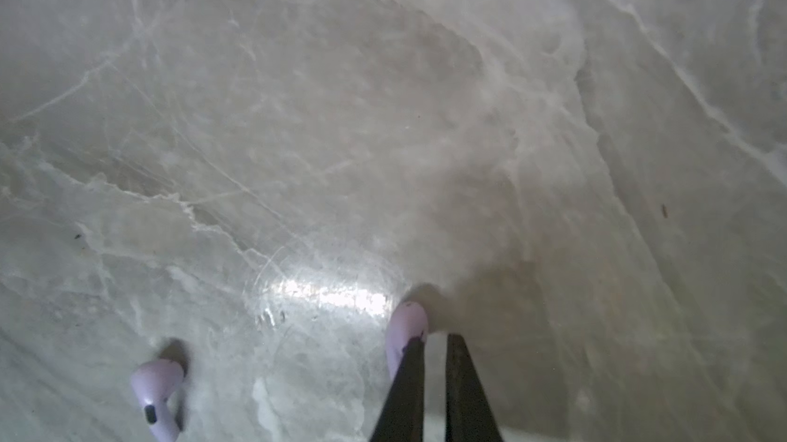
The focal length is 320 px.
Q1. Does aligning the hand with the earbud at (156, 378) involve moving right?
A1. nope

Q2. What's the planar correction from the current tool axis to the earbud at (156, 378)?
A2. 10.0 centimetres left; 2.5 centimetres down

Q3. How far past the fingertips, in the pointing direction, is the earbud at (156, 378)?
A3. 0.8 centimetres

